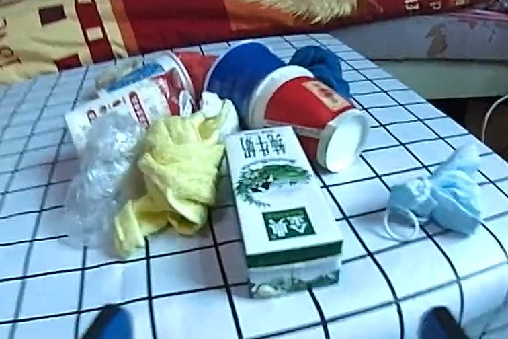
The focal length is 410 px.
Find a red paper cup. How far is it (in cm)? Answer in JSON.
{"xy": [330, 128], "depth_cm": 29.9}
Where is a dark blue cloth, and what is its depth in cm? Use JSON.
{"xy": [326, 68], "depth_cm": 42.5}
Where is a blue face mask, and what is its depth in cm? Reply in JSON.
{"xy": [445, 198], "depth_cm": 26.0}
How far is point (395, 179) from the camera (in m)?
0.319
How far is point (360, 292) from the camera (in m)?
0.231
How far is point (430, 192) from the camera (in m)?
0.267
